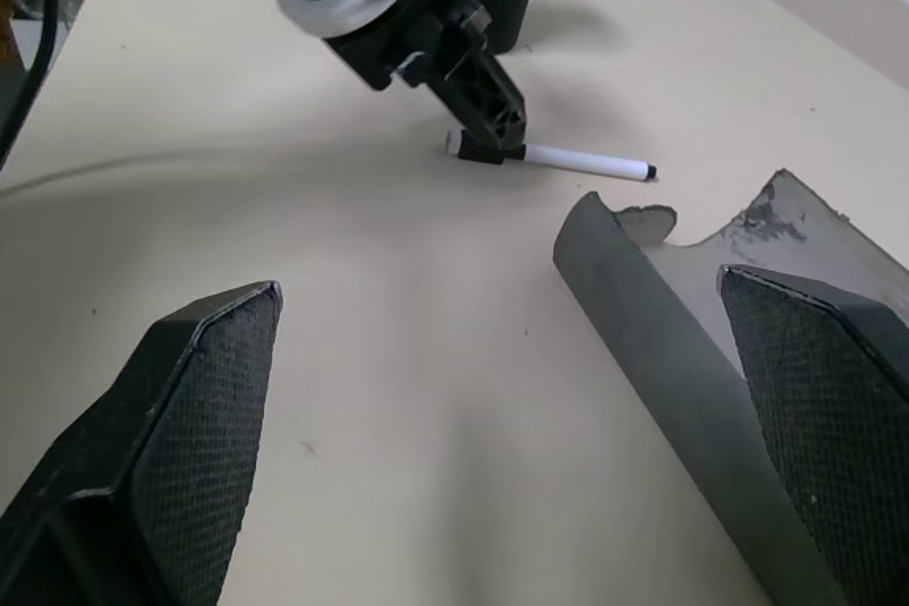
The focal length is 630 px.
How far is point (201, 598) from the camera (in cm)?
6.9
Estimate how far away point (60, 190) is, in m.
0.262
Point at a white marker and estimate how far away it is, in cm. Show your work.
Pixel: (462, 146)
Opposite edges: (448, 141), (653, 178)
Size in pixels = √((653 − 448)² + (178 − 141)²) = 208 px
Real size ≈ 10.7 cm
Distance from the camera = focal length × real size ÷ size in pixels = 630 × 10.7 ÷ 208 = 32.4 cm
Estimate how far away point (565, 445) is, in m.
0.203
